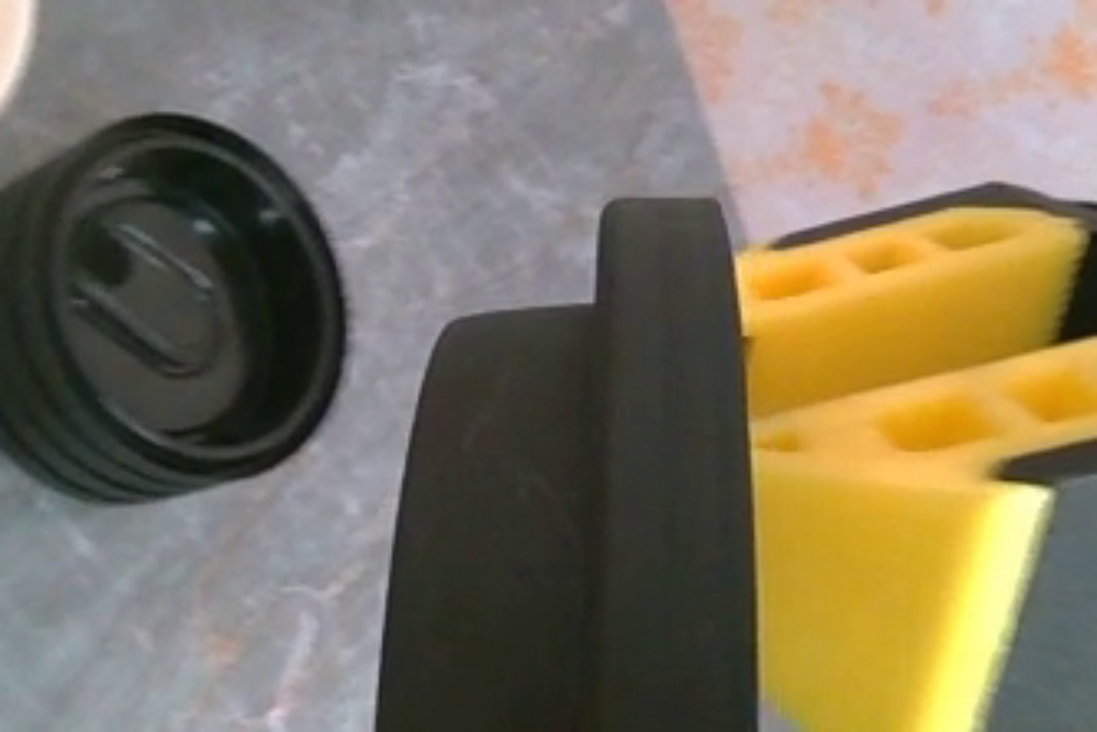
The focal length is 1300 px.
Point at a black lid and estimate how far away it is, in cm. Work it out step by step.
Pixel: (146, 291)
Endpoints: (102, 130), (188, 489)
Size in pixels = sqrt((188 - 102)**2 + (489 - 130)**2) = 369 px
True size ~ 8.5 cm
Distance from the camera = focal length * true size / size in pixels = 1300 * 8.5 / 369 = 29.9 cm
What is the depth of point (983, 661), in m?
0.112
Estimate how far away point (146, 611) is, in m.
0.343
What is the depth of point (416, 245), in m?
0.448
